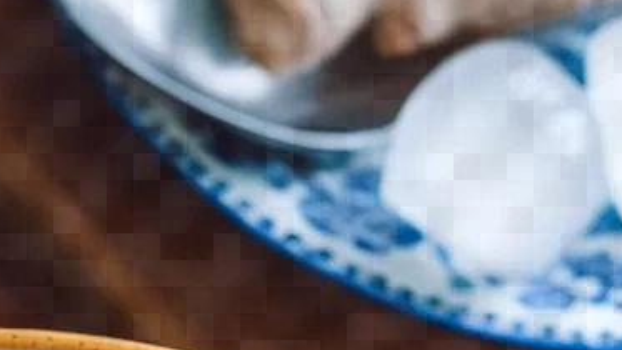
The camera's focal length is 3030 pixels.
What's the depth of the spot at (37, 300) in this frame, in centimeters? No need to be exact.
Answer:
Approximately 56 centimetres
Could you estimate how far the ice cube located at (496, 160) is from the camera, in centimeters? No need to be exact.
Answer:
Approximately 54 centimetres
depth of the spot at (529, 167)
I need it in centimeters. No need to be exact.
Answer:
Approximately 54 centimetres
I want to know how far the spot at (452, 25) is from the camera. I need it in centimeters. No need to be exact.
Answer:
Approximately 57 centimetres
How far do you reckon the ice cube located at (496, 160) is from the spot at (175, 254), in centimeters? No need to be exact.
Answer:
Approximately 6 centimetres
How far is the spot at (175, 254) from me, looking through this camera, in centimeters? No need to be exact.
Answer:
Approximately 56 centimetres
